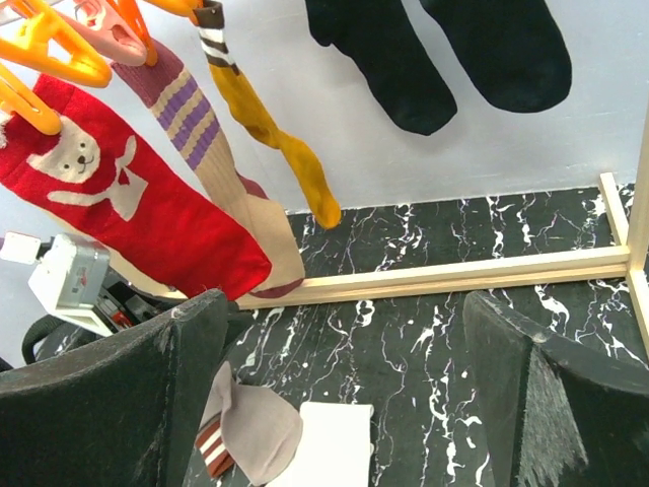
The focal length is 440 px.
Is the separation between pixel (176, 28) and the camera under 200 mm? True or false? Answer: false
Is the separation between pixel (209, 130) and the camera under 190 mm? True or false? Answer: false
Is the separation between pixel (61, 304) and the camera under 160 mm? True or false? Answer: false
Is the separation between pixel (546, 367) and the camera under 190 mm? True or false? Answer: true
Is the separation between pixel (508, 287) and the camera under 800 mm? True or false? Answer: true
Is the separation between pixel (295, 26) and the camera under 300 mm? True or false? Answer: false
